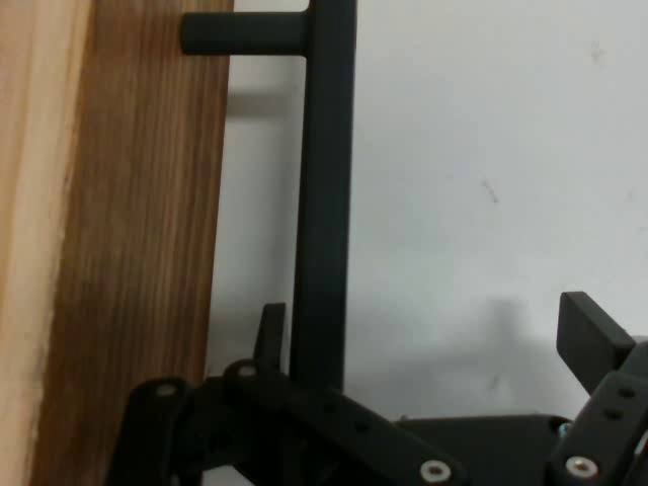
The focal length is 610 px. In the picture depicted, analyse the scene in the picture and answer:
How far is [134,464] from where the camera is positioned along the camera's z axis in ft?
0.342

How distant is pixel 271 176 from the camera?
0.806ft

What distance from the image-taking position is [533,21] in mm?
248

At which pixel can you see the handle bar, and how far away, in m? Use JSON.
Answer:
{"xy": [322, 203], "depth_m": 0.171}

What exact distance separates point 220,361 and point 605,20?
201 millimetres

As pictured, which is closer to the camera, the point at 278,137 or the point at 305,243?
the point at 305,243

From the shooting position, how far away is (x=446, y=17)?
0.253m

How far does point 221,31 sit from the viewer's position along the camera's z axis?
0.623ft

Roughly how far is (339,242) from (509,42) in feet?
0.433

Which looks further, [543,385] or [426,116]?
[426,116]

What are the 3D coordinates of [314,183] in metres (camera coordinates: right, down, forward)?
(-0.003, -0.016, 0.172)

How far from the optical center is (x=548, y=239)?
8.96 inches

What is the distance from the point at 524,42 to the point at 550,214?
0.072 m

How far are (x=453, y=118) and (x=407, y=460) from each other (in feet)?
0.567

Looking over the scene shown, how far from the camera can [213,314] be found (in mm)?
234

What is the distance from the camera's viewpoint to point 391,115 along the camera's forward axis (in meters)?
0.247

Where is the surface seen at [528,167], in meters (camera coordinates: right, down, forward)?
(0.077, -0.028, 0.235)
